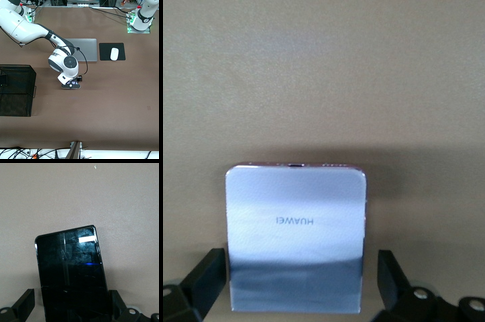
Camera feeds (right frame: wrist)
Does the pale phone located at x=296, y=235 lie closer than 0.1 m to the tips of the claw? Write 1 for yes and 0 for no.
1
